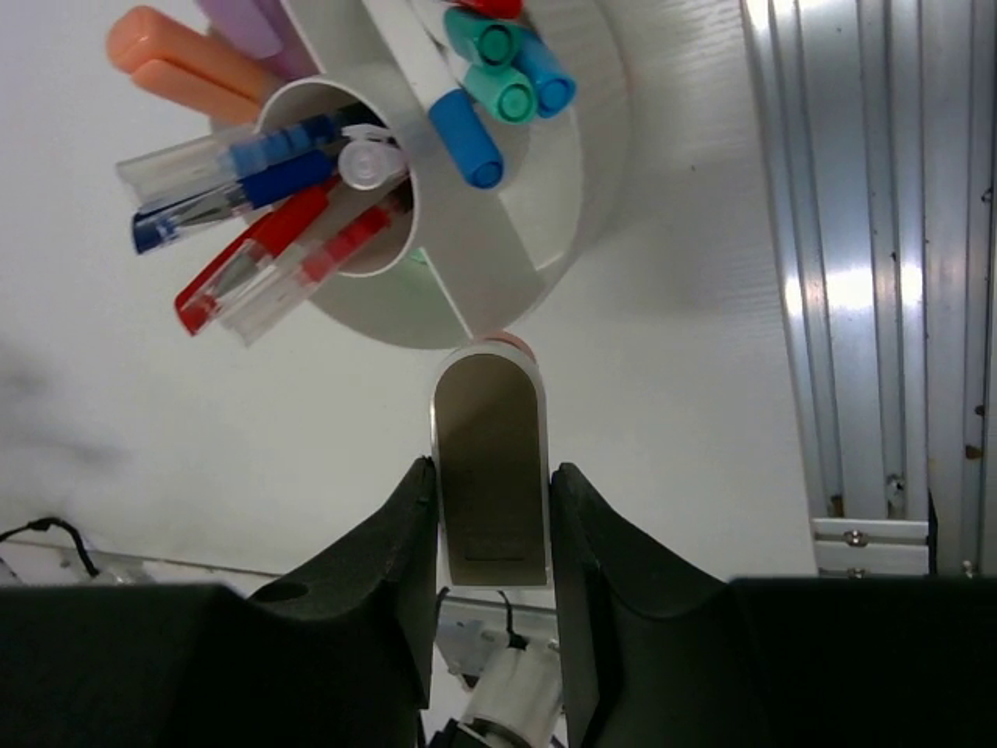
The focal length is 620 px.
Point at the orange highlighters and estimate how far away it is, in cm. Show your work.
Pixel: (170, 63)
Opposite edges: (175, 101), (205, 34)
Size in the image = √((205 - 175)² + (101 - 34)²) = 73 px
Real size ≈ 2.2 cm
Depth = focal length × real size / size in the image = 620 × 2.2 / 73 = 18.7 cm
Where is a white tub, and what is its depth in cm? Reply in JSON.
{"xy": [598, 141], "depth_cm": 21.8}
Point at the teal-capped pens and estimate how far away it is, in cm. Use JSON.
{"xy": [503, 45], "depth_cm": 15.0}
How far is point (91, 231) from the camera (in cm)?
44.1
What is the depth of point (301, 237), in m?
0.21
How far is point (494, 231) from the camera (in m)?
0.24
